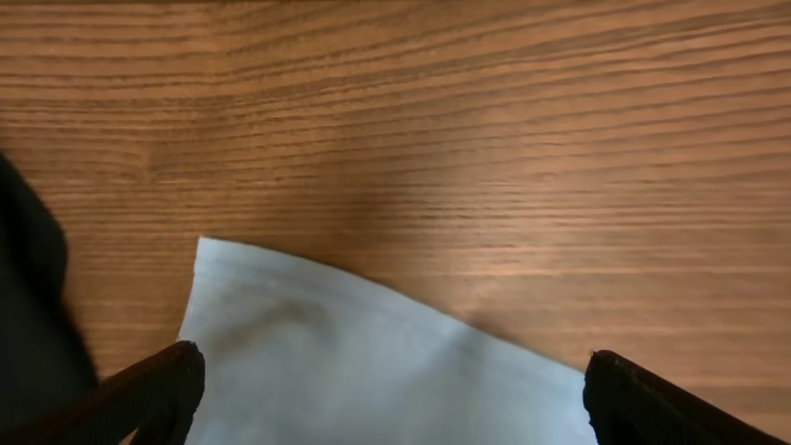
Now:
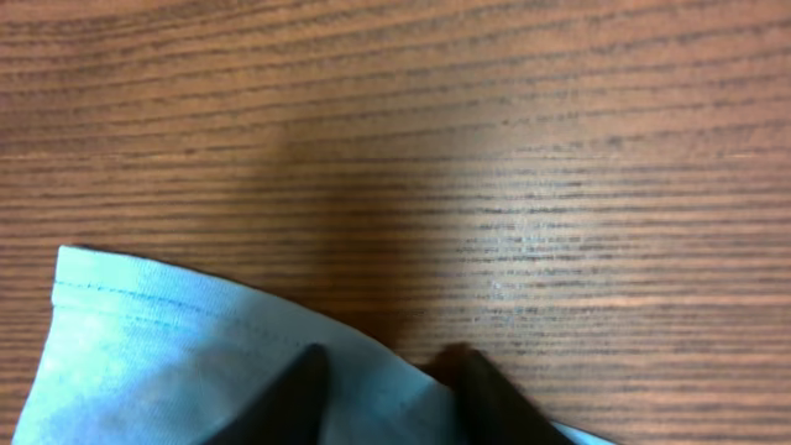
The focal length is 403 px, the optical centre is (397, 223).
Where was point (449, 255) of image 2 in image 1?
[438, 243]
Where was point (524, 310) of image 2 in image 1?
[482, 277]
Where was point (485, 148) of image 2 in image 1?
[460, 179]
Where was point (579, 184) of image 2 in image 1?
[516, 201]
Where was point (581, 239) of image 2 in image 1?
[517, 233]
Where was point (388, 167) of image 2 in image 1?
[402, 190]
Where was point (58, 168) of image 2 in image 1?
[196, 188]
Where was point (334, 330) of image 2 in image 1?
[368, 289]
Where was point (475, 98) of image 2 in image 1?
[454, 149]
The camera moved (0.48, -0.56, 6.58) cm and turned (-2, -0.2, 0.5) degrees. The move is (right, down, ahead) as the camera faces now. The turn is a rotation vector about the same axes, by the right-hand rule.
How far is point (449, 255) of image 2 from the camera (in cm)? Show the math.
In image 1: (438, 243)
Lens distortion: small
Without the rotation = (438, 243) rotated by (2, 0.2, -0.5) degrees = (439, 229)
Disparity in y = 229 − 255 = -26 px
Pixels from centre = 229 − 223 = 6 px
Depth = (focal length × move down − pixels from centre × move ahead) ÷ disparity = (403 × (-0.56) − 6 × 6.58) ÷ (-26) = (-225.68 − 39.48) ÷ (-26) = -265.16 ÷ (-26) = 10.2 cm
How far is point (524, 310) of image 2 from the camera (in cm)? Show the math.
In image 1: (482, 277)
Lens distortion: small
Without the rotation = (482, 277) rotated by (2, 0.2, -0.5) degrees = (484, 262)
Disparity in y = 262 − 310 = -48 px
Pixels from centre = 262 − 223 = 39 px
Depth = (focal length × move down − pixels from centre × move ahead) ÷ disparity = (403 × (-0.56) − 39 × 6.58) ÷ (-48) = (-225.68 − 256.62) ÷ (-48) = -482.3 ÷ (-48) = 10.0 cm
